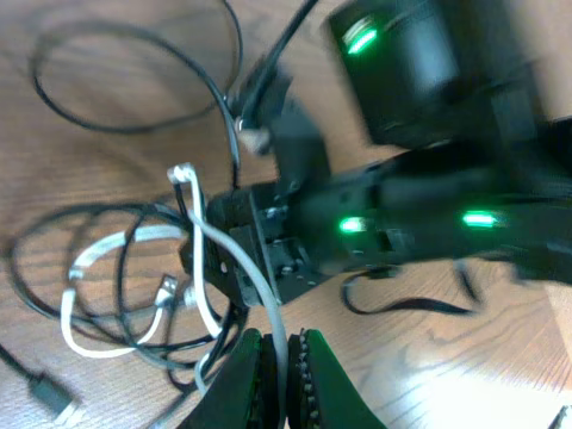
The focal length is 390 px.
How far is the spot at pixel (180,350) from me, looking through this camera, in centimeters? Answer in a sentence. Looking through the camera, the spot at pixel (180,350) is about 35.0 centimeters away.
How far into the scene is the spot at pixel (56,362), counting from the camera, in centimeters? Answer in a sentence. From the lens, the spot at pixel (56,362) is about 29.4 centimeters away.
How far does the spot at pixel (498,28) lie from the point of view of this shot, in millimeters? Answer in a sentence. The camera sees the spot at pixel (498,28) at a depth of 133 millimeters.
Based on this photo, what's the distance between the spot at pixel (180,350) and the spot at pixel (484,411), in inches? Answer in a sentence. In the real scene, the spot at pixel (180,350) and the spot at pixel (484,411) are separated by 19.6 inches, point to point.
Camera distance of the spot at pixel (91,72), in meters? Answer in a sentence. Measured from the camera, the spot at pixel (91,72) is 0.360 meters away.
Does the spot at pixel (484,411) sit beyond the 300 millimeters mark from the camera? Yes.
